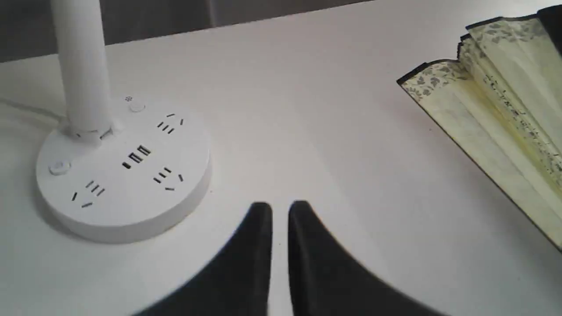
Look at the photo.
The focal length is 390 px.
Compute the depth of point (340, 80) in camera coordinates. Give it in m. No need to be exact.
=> Roughly 0.49 metres.
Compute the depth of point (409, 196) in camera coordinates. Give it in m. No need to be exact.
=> Roughly 0.39 metres.
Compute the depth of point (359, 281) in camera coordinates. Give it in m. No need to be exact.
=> Roughly 0.07 metres.
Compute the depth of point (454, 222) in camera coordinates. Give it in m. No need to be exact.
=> Roughly 0.38 metres.
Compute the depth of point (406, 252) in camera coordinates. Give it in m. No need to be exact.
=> Roughly 0.36 metres.
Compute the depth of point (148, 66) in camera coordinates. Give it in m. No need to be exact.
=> Roughly 0.47 metres.
